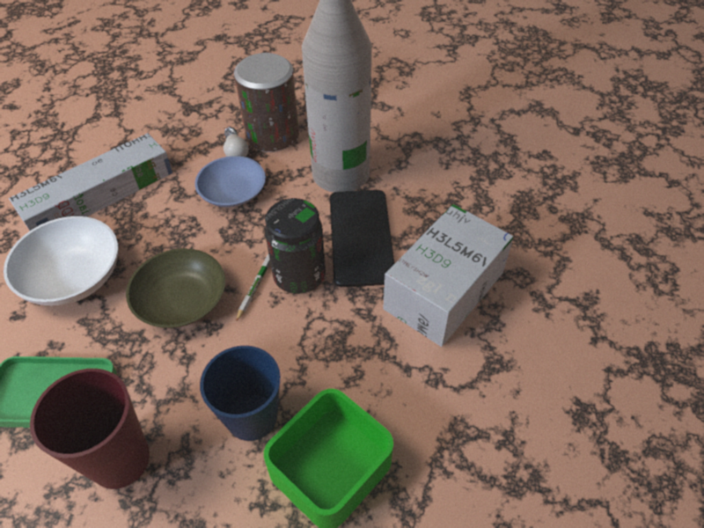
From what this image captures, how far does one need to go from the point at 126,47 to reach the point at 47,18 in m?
0.180

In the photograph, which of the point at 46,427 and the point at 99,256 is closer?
the point at 46,427

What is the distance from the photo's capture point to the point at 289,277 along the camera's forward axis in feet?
2.187

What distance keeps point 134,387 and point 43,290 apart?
6.79 inches

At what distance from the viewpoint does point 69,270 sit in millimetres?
715

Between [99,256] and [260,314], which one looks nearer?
[260,314]

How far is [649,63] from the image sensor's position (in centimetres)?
96.1

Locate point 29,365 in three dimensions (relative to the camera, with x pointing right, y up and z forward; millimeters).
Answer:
(-333, -105, 639)

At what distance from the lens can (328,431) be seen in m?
0.592

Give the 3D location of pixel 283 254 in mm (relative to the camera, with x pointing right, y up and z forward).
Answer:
(-70, 9, 637)

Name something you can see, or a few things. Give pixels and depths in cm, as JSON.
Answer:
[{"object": "bowl", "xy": [175, 288], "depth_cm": 69.8}, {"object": "tray", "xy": [329, 458], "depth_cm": 57.6}]

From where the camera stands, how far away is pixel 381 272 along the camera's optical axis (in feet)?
2.308

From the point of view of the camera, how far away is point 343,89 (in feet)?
2.200

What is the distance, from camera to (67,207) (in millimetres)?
744

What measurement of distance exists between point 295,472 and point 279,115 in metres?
0.446

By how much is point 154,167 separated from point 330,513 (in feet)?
1.621

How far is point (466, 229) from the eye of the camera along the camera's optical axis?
26.25 inches

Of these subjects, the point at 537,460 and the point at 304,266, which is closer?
the point at 537,460
